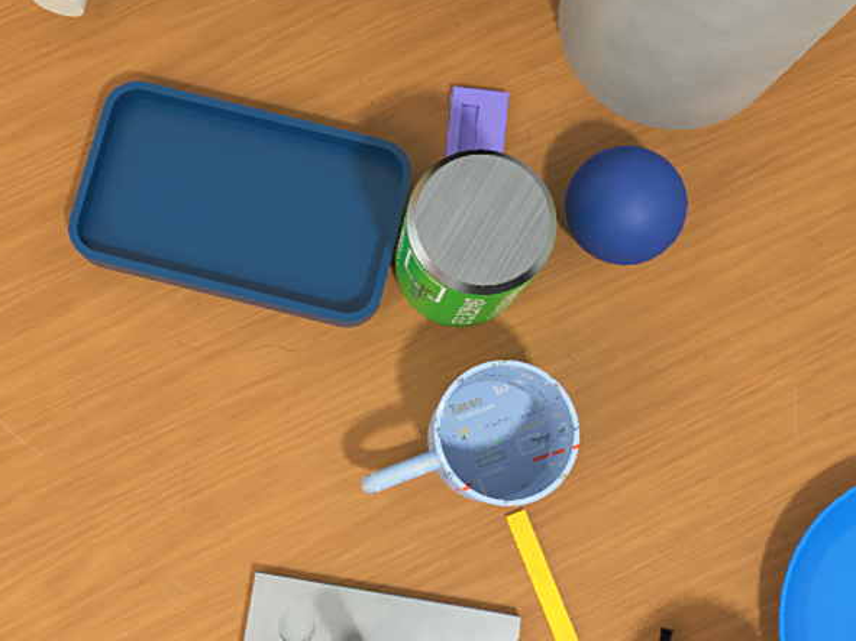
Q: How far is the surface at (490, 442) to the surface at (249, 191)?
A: 19.9 cm
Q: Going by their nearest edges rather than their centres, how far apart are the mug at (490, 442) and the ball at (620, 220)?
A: 7.9 cm
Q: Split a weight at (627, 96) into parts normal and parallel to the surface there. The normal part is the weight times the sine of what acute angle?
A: 0°
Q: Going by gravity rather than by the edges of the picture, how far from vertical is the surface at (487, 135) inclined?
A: 90°
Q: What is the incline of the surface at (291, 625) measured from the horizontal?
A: 0°
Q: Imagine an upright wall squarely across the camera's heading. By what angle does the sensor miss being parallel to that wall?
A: 80°
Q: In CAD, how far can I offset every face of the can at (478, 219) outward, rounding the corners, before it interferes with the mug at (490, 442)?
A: 2.8 cm
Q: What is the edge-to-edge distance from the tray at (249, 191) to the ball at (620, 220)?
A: 8.7 cm
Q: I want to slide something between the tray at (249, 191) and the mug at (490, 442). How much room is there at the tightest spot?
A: 6.1 cm
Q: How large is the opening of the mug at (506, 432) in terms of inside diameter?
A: 6.9 cm
